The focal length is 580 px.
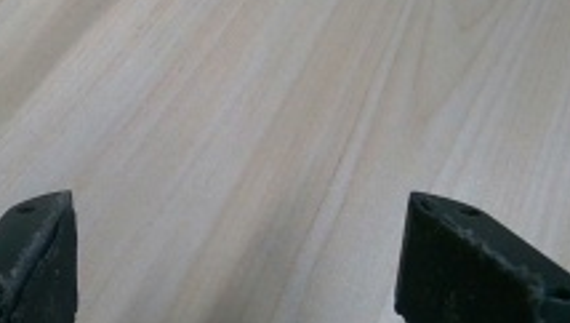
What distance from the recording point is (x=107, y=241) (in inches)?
5.26

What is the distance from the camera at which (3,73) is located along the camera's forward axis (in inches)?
5.75

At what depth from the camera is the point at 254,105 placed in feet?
0.533

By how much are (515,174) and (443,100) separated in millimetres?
29

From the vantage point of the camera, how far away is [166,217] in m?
0.141

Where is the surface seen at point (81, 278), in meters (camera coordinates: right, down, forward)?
(-0.047, 0.027, 0.128)

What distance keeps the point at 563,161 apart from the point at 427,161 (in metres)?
0.042

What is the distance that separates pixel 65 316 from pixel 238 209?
66 millimetres

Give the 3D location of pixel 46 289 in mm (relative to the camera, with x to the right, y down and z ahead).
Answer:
(-34, 18, 77)

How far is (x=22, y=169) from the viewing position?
13.6cm

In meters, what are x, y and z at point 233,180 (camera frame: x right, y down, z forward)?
(-0.014, 0.005, 0.150)

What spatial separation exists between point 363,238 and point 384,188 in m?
0.017

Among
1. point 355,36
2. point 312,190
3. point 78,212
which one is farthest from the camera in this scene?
point 355,36

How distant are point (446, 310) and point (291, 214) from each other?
0.067 m

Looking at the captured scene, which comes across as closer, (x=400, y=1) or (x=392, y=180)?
(x=392, y=180)

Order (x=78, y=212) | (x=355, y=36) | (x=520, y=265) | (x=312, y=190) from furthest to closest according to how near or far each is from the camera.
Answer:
(x=355, y=36) > (x=312, y=190) > (x=78, y=212) > (x=520, y=265)

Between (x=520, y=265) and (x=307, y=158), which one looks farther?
(x=307, y=158)

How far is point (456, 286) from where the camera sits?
0.085 metres

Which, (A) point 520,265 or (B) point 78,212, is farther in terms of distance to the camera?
(B) point 78,212

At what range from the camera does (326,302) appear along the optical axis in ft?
0.466

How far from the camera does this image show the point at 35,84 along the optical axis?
0.147 metres

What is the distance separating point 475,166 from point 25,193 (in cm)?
12.2

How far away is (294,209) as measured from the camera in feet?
0.496
